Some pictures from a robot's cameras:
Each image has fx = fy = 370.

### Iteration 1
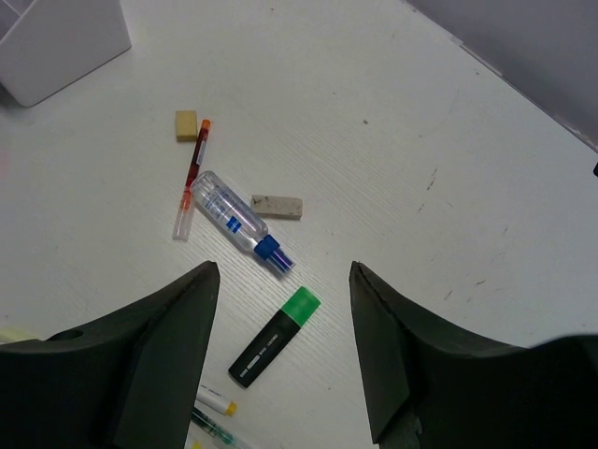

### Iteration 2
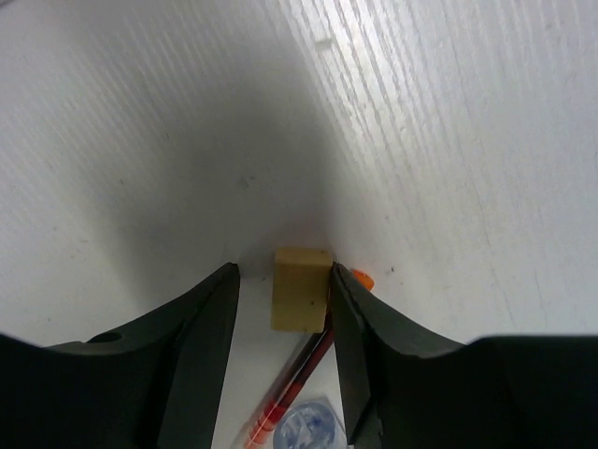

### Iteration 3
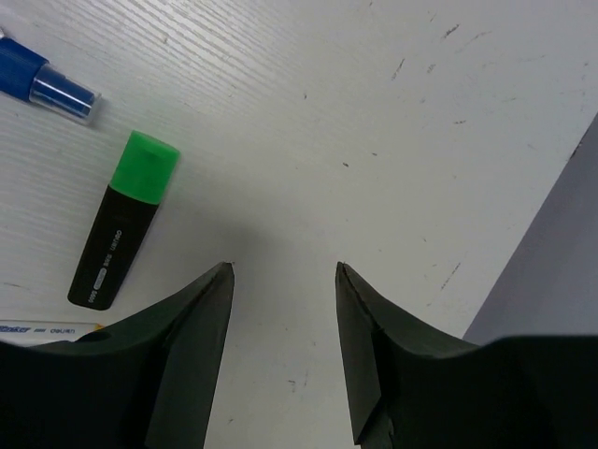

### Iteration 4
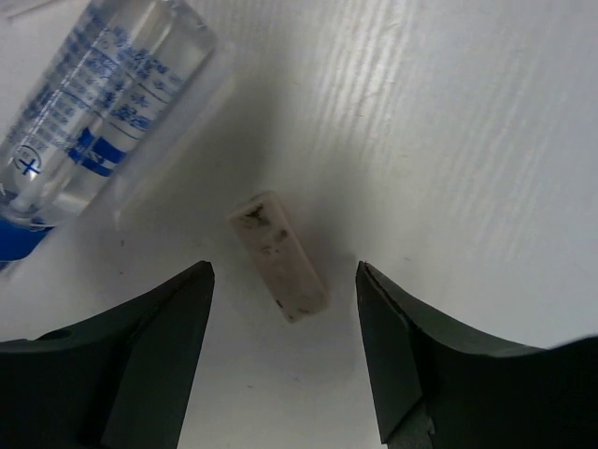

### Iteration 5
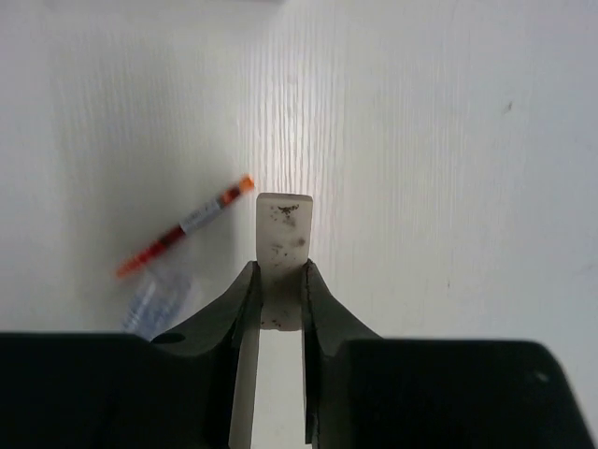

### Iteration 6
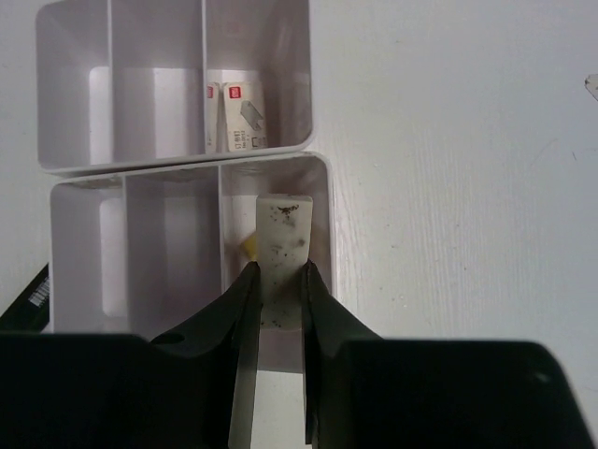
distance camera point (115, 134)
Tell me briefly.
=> The camera is 194 mm from point (115, 134).
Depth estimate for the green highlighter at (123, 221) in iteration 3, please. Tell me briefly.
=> I'd estimate 197 mm.
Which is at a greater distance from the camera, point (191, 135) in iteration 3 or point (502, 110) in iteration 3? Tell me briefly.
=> Looks like point (502, 110) in iteration 3.
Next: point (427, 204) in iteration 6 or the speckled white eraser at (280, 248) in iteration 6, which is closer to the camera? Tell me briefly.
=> The speckled white eraser at (280, 248) in iteration 6 is closest.
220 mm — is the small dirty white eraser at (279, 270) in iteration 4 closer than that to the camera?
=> yes
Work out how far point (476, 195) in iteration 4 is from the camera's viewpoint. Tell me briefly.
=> Close to 149 mm.
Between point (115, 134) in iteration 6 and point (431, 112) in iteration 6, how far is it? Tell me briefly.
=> It comes to 244 mm.
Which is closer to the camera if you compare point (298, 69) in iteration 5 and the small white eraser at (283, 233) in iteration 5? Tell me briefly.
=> The small white eraser at (283, 233) in iteration 5 is in front.
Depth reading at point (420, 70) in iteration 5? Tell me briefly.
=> It's roughly 275 mm from the lens.
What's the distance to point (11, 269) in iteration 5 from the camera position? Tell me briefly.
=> I'd say 243 mm.
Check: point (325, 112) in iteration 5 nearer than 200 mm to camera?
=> no
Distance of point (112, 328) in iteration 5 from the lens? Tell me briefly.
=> Maybe 263 mm.
